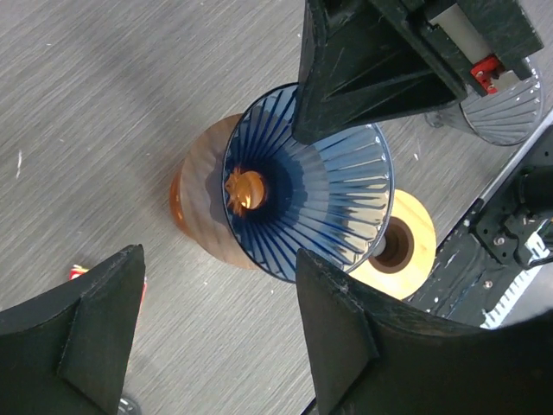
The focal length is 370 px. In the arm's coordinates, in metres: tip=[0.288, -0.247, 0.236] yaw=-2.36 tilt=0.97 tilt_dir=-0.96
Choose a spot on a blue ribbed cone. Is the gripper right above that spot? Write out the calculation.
Blue ribbed cone: pixel (322, 213)
Where the gripper would land: (167, 244)
Gap right in the picture ≈ 0.067 m
Gap up in the picture ≈ 0.019 m
Picture right, in the arm's axes = (cos(yaw), sin(yaw)) = (cos(-2.36), sin(-2.36)) = (-0.710, -0.704)
Picture up, in the arm's axes = (-sin(yaw), cos(yaw)) = (0.704, -0.710)
Move = gap right × picture right + gap up × picture up = 0.067 × (-0.710, -0.704) + 0.019 × (0.704, -0.710) = (-0.034, -0.061) m
Goal = tip + move = (0.288, -0.247) + (-0.034, -0.061) = (0.254, -0.308) m
Distance to move = √((-0.034)² + (-0.061)²) = 0.070 m
Lined up (within 0.02 m)? 0.070 ≥ 0.02, so no
